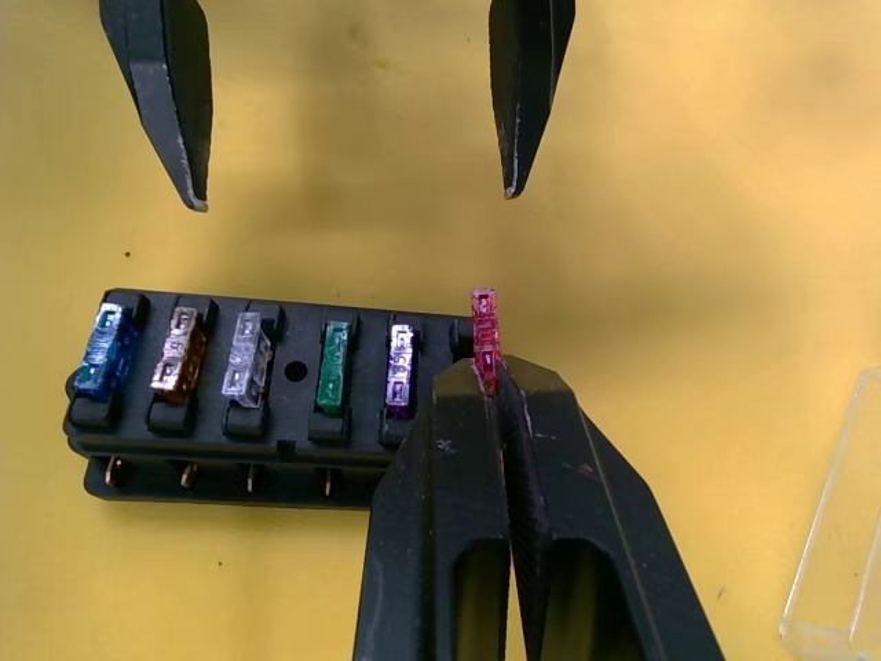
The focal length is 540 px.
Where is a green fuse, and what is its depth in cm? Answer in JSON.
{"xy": [328, 398], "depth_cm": 11.3}
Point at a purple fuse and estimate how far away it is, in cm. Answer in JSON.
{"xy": [399, 384], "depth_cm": 11.6}
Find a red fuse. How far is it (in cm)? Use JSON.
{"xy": [487, 354], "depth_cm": 9.7}
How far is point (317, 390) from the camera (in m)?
0.117
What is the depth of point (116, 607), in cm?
11.5
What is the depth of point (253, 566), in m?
0.122
